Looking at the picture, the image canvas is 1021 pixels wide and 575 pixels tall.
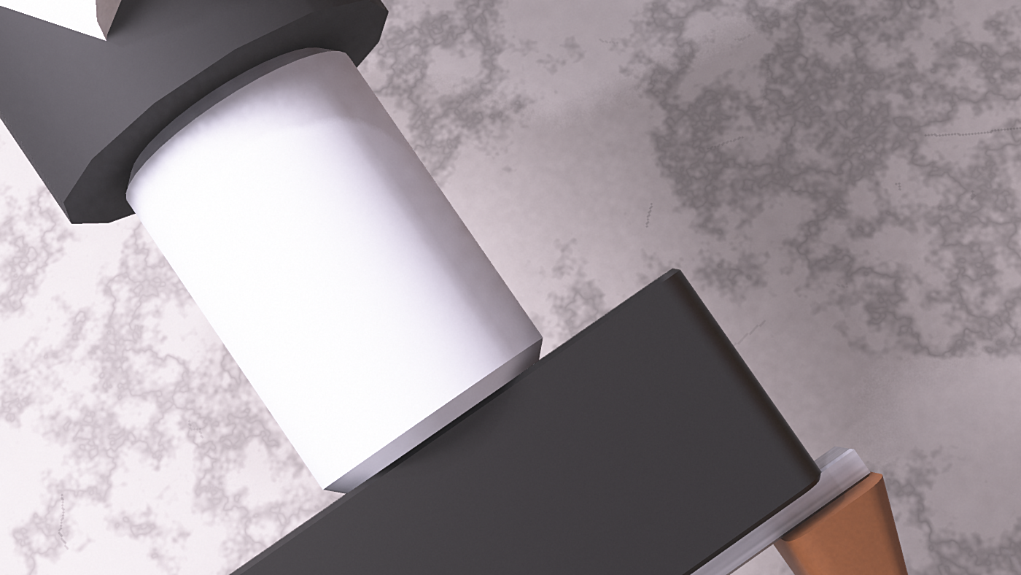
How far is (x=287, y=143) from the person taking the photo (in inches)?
9.58

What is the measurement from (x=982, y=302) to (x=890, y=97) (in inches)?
2.61

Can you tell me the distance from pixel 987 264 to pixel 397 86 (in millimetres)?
183

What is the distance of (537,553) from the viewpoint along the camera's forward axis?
0.246 m

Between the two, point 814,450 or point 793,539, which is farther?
point 814,450

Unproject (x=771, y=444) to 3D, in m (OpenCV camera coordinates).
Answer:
(0.045, 0.027, 0.248)

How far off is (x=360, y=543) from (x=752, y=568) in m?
0.169

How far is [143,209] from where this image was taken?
0.255 metres

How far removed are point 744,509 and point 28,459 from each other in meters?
0.259

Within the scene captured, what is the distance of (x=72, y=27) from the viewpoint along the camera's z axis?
235 millimetres

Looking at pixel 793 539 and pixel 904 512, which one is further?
pixel 904 512

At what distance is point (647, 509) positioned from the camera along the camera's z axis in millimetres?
246

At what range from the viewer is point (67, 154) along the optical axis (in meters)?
0.243

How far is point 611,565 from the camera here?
246mm

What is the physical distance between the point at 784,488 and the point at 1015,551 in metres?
0.156

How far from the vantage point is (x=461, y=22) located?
17.69 inches

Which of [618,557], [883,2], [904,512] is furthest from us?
[883,2]

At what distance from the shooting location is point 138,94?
0.233m

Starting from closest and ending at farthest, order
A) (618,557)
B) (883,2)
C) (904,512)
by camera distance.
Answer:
(618,557)
(904,512)
(883,2)

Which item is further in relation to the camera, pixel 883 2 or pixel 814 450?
pixel 883 2

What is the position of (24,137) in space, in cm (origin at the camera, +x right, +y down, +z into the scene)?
(-8.4, -2.6, 25.0)

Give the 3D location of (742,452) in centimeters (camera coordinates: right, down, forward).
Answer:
(4.0, 2.8, 24.7)
